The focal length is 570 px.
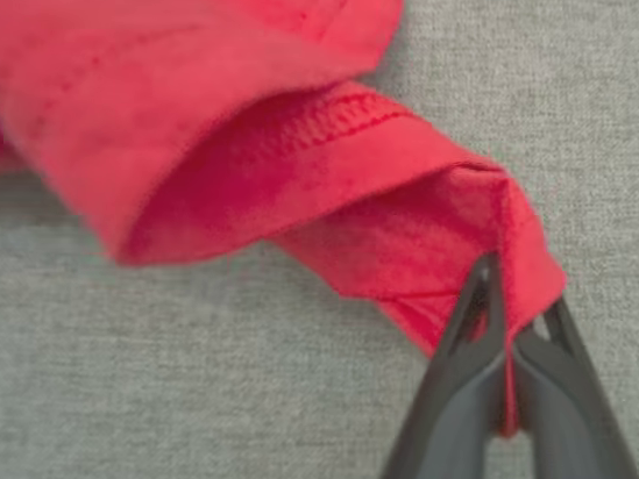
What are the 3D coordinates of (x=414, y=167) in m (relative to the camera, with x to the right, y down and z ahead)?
(0.016, -0.012, 0.099)

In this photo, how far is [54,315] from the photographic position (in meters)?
0.137

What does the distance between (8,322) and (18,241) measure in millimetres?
18

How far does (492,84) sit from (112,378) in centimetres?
10.4

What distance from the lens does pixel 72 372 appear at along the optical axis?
0.133m

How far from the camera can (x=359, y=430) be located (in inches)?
4.54

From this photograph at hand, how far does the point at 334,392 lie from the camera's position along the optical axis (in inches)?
4.66

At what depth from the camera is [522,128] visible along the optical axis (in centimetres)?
12.6

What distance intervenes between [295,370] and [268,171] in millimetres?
42

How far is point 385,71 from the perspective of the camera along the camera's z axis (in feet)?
0.455

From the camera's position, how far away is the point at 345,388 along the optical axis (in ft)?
0.387

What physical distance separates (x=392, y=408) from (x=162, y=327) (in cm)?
5.1

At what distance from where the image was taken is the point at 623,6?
132 mm

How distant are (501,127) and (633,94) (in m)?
0.034

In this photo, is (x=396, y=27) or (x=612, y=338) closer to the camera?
(x=612, y=338)

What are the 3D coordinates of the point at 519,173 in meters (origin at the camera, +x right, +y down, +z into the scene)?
(0.044, -0.015, 0.122)

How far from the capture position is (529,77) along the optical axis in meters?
0.130

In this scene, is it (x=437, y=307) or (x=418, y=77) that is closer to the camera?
(x=437, y=307)

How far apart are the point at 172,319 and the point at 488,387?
0.078 metres

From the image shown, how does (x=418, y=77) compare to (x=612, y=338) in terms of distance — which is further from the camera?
(x=418, y=77)

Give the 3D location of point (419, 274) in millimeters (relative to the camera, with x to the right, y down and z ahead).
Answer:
(19, 7, 110)
